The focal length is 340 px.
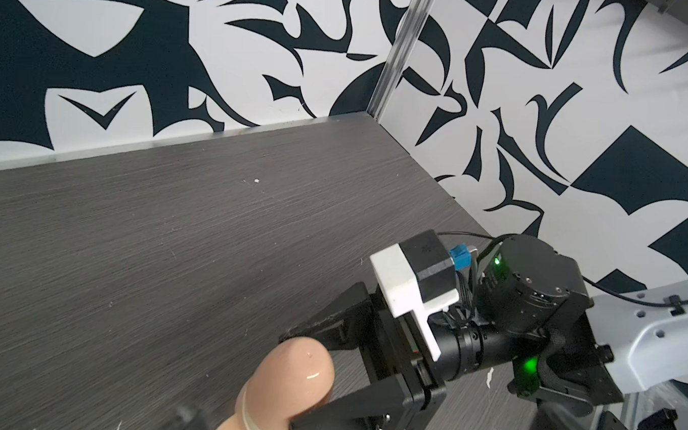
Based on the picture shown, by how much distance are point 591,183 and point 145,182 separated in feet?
2.52

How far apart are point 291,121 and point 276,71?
123mm

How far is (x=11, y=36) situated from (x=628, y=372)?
0.66m

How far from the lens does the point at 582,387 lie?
0.26 m

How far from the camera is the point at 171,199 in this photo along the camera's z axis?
0.49m

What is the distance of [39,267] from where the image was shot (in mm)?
370

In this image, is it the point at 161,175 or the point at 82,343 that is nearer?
the point at 82,343

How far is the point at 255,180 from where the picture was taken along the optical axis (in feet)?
1.88

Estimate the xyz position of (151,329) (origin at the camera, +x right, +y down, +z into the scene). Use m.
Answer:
(-0.202, 0.114, 0.365)

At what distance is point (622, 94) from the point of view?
0.57m

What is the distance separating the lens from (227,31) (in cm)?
53.6

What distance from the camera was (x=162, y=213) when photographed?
1.538 feet

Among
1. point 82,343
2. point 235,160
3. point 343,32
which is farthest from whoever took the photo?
point 343,32

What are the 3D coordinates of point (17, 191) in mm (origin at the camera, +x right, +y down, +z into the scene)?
(-377, -24, 419)

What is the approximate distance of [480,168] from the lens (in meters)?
0.79

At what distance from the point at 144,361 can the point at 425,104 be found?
2.499 feet

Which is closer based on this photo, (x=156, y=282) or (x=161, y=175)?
(x=156, y=282)

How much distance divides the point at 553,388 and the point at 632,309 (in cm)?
8.6

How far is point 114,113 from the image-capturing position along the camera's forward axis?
504 mm

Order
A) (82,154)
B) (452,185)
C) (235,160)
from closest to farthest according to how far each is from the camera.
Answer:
1. (82,154)
2. (235,160)
3. (452,185)

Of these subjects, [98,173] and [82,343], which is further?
[98,173]

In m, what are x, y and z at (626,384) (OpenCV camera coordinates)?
(0.223, 0.125, 0.247)
